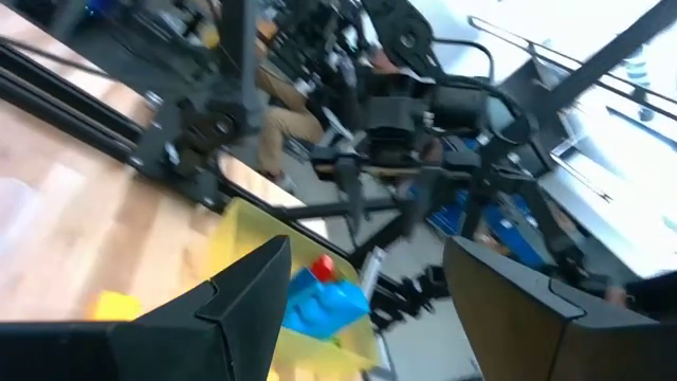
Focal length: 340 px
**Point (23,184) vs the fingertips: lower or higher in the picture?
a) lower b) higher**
b) higher

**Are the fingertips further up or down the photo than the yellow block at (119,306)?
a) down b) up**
b) up

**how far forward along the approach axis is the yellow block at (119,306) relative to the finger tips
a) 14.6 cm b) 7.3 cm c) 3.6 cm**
a) 14.6 cm

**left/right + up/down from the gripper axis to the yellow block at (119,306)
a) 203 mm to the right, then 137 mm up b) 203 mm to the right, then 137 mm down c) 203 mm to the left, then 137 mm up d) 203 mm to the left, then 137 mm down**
d) 203 mm to the left, then 137 mm down

